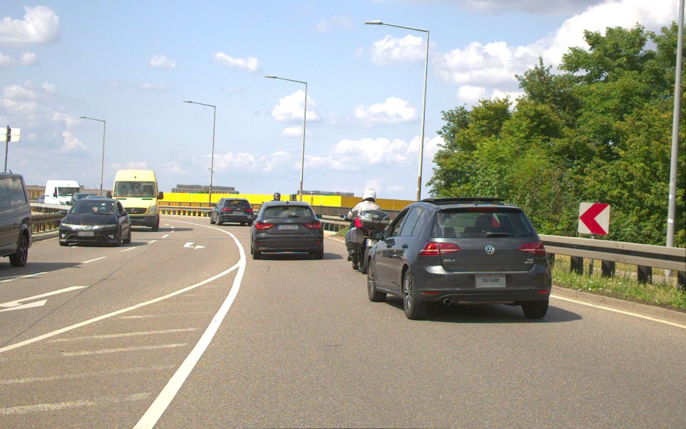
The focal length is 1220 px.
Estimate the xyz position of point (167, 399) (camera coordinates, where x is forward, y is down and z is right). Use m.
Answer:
(9.08, 1.39, -1.29)

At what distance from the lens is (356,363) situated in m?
11.0

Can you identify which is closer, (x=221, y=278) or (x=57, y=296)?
(x=57, y=296)

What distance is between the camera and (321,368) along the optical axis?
1092cm

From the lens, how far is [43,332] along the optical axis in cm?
1358

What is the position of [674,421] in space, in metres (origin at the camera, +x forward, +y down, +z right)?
(8.46, 1.45, 2.31)

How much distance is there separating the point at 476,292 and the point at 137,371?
181 inches

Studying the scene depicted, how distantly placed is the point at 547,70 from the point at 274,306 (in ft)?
108

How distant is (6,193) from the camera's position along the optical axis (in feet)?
78.4

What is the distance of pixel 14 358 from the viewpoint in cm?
1141

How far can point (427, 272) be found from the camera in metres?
14.7

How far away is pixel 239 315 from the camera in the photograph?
15.6 m

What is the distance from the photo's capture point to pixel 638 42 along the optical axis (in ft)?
163

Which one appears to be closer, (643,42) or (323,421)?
(323,421)

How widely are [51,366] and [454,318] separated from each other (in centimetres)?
484

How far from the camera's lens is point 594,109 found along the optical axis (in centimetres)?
4643

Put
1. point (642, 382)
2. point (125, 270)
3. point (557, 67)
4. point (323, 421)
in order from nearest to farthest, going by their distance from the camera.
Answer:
point (323, 421), point (642, 382), point (125, 270), point (557, 67)

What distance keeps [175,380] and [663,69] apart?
4091 centimetres

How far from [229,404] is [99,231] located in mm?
27816

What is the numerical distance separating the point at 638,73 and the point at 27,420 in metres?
43.3

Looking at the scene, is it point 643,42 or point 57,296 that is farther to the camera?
point 643,42

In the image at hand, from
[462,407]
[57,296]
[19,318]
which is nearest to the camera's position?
[462,407]

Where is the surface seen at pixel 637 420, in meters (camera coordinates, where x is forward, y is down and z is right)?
(8.49, 1.45, 2.06)
